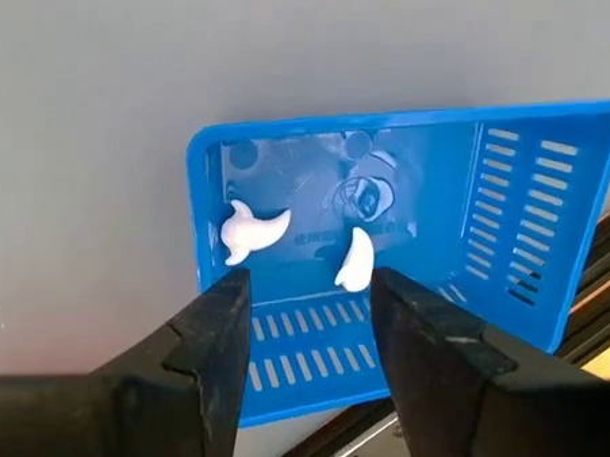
gripper advance to level with the blue tray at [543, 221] - 8 centimeters
L/R offset from the jaws to the blue tray - Right: 11 centimeters
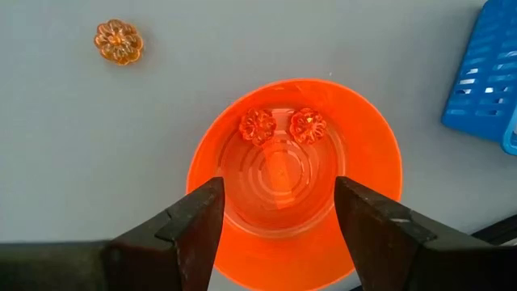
gripper advance to level with the orange bowl at [295, 175] - 7 centimeters
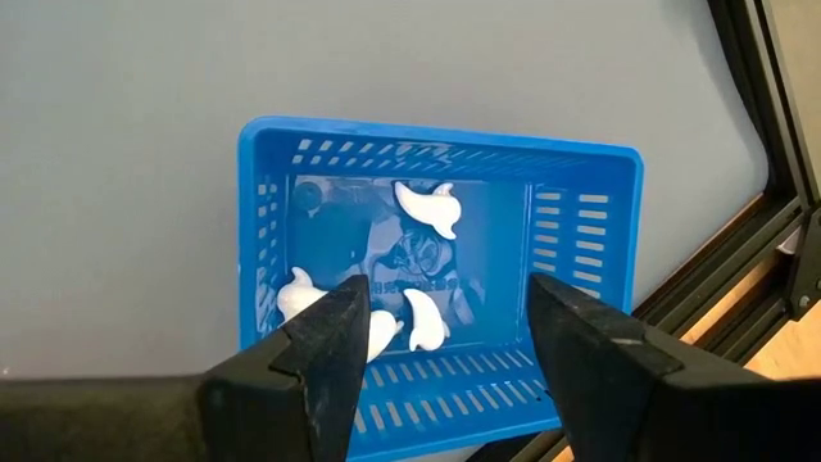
gripper advance to level with the blue tray at [436, 268] - 9 centimeters
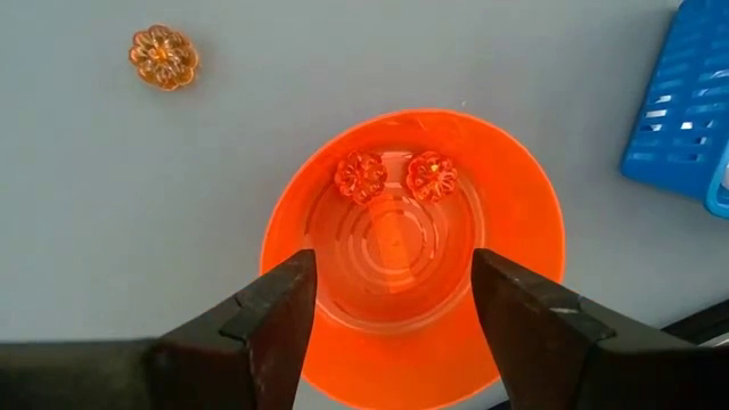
gripper advance to level with the orange bowl at [411, 251] - 6 centimeters
